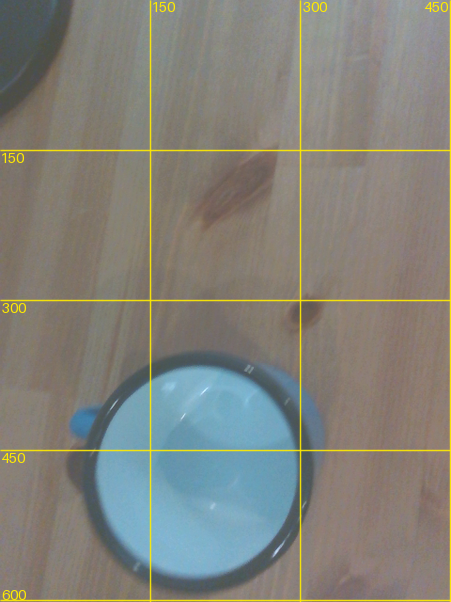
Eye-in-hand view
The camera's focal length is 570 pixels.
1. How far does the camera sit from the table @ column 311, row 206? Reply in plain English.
From the viewpoint of this photo, the table @ column 311, row 206 is 306 mm away.
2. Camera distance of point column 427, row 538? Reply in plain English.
The z-distance from the camera to point column 427, row 538 is 276 mm.
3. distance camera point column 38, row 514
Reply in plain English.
The camera sees point column 38, row 514 at a depth of 330 mm.
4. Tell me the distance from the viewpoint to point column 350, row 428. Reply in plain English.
From the look of it, point column 350, row 428 is 290 mm from the camera.
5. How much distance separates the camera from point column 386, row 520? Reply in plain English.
In this image, the depth of point column 386, row 520 is roughly 282 mm.
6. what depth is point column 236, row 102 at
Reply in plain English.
Point column 236, row 102 has a depth from the camera of 323 mm.
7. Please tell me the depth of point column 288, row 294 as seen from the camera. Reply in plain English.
In camera coordinates, point column 288, row 294 has a depth of 304 mm.
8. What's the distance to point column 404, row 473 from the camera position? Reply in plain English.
The range from the camera to point column 404, row 473 is 281 mm.
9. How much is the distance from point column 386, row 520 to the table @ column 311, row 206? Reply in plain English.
The direct distance between point column 386, row 520 and the table @ column 311, row 206 works out to 164 mm.
